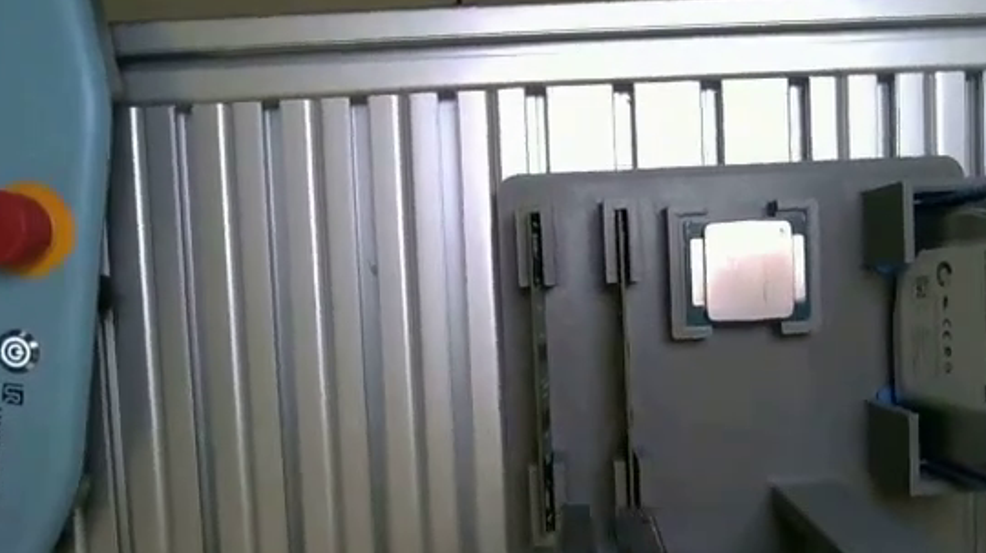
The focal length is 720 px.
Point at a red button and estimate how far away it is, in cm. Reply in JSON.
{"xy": [4, 221], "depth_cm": 26.5}
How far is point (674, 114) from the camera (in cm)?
32.4
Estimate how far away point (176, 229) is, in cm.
32.6
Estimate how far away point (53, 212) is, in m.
0.282
